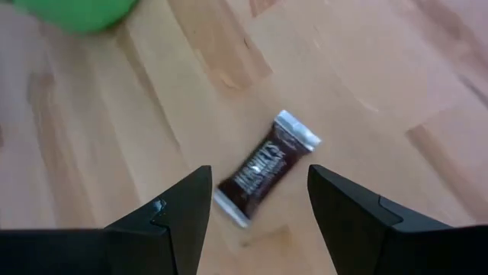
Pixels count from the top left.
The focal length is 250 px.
Measured against the claw, the green cup lies left.
Aiming the end effector at the green cup requires, in the camera image, a move up.
Along the gripper's pointing direction, the green cup lies ahead of the fingertips by 12.5cm.
